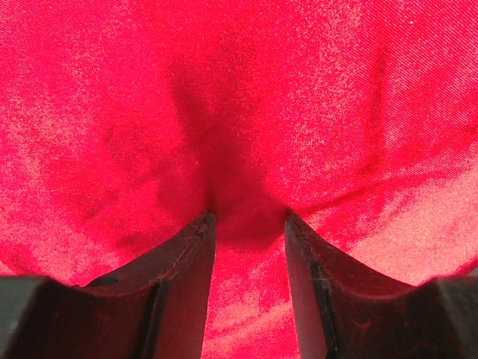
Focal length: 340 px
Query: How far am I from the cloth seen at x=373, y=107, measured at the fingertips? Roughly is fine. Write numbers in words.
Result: seven centimetres
